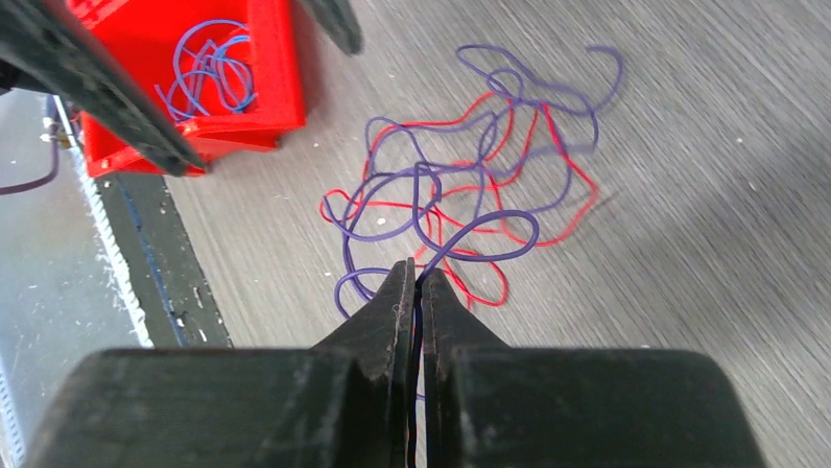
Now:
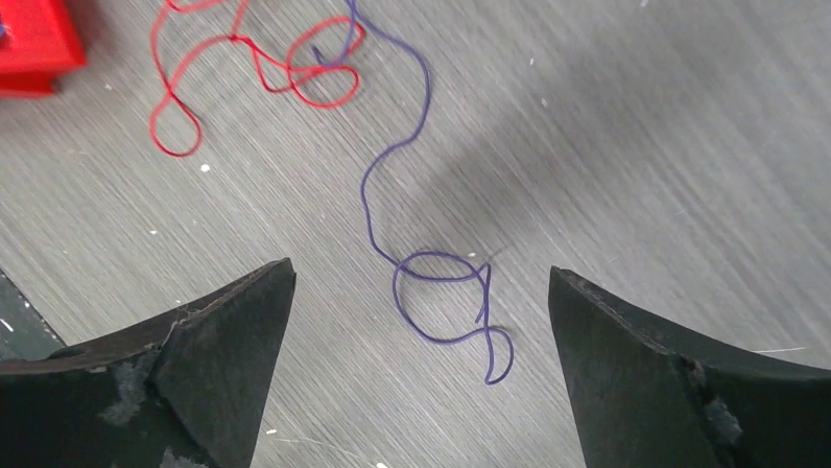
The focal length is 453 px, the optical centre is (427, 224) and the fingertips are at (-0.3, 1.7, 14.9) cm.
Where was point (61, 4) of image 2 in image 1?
[298, 82]
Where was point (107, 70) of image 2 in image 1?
[317, 131]
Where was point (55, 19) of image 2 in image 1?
[292, 92]
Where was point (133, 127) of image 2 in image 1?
[328, 180]
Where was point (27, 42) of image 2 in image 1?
[268, 107]
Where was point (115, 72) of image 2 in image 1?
[323, 133]
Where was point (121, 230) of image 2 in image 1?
[302, 268]
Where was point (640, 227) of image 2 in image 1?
out of view
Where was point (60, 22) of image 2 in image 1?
[295, 94]
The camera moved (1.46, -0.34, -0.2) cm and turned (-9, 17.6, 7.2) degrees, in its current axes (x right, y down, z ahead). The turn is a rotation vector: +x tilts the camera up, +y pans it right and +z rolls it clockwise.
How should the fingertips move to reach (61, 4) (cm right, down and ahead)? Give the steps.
Match in image 1: (298, 82)
Lens distortion: small, but there's too little parallax to triangulate reliably
Depth ≈ 25.0 cm
Right of the camera ≈ -20.5 cm
Down from the camera ≈ -12.3 cm
Offset = (right, down, depth) - fingertips = (-20.5, -12.3, 25.0) - (-0.3, 1.7, 14.9) = (-20.2, -14.0, 10.1) cm
If I closed now, would that point be between the fingertips? no
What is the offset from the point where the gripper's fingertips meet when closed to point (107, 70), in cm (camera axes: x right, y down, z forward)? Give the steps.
Match in image 1: (317, 131)
Lens distortion: small, but there's too little parallax to triangulate reliably
Depth ≈ 28.1 cm
Right of the camera ≈ -20.2 cm
Down from the camera ≈ -9.7 cm
Offset = (right, down, depth) - fingertips = (-20.2, -9.7, 28.1) - (-0.3, 1.7, 14.9) = (-19.9, -11.4, 13.2) cm
If I closed now, would that point be between the fingertips? no
